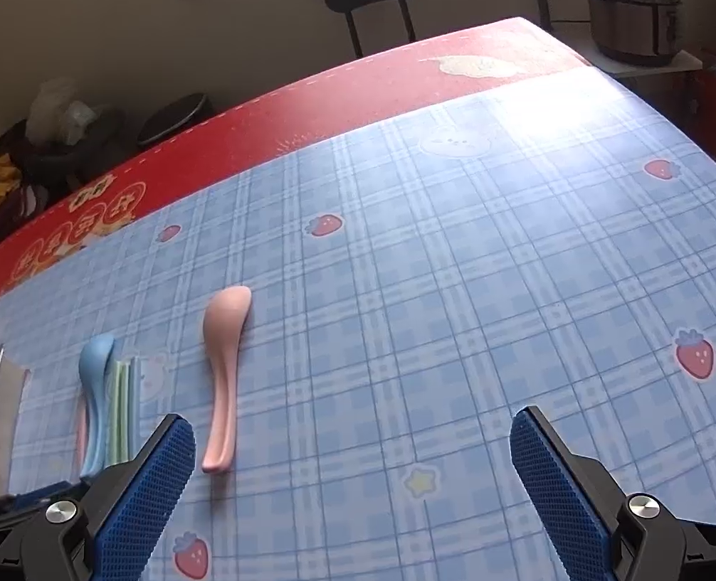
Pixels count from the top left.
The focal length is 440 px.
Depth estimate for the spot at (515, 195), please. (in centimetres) 29.6 cm.
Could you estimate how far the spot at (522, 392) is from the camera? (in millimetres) 207 mm.
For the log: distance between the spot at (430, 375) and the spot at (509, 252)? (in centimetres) 9.7 cm.
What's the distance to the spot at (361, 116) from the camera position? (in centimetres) 43.8 cm.
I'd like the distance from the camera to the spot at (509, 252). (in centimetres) 26.5 cm.
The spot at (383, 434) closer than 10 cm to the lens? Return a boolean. False
